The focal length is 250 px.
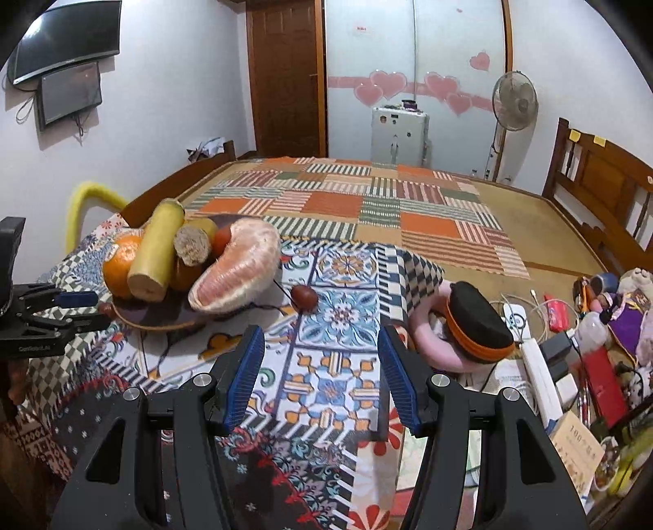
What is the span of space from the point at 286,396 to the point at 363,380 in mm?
54

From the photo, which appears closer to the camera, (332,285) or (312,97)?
(332,285)

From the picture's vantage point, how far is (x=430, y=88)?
140.9 cm

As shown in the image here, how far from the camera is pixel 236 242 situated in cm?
19.8

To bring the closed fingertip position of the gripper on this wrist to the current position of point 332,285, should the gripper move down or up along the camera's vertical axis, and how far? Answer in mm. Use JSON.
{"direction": "up", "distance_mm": 22}

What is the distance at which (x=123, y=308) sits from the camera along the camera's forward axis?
0.187 meters

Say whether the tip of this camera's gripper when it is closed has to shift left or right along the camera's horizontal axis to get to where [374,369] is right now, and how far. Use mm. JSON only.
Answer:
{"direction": "right", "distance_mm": 38}

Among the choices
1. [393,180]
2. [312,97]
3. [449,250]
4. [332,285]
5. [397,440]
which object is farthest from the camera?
[312,97]

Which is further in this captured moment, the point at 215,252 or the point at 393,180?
the point at 393,180

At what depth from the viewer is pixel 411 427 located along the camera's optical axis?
0.065m

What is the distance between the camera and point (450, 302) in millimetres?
364

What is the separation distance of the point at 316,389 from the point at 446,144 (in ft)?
6.966

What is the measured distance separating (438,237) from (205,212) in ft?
2.498

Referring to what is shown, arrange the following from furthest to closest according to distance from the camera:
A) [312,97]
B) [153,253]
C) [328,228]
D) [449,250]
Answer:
[312,97], [328,228], [449,250], [153,253]

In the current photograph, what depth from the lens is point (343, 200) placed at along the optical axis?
2.693 ft

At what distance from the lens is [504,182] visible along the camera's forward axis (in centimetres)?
152.0

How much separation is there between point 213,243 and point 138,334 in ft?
0.385

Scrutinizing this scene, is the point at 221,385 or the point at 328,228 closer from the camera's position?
the point at 221,385

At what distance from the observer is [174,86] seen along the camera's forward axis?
1.289m

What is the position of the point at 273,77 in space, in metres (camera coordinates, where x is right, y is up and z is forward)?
(-0.477, 2.049, 2.070)

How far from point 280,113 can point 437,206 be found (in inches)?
90.28

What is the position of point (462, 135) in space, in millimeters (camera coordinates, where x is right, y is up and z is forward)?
(1145, 1080, 1564)

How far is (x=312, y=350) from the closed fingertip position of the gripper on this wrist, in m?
0.059

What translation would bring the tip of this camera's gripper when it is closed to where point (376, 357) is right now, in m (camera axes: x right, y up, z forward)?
(0.042, -0.027, 0.045)

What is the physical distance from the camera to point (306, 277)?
249mm

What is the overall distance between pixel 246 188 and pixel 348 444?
3.223 ft

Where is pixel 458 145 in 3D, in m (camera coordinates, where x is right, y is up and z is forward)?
(1.122, 1.011, 1.625)
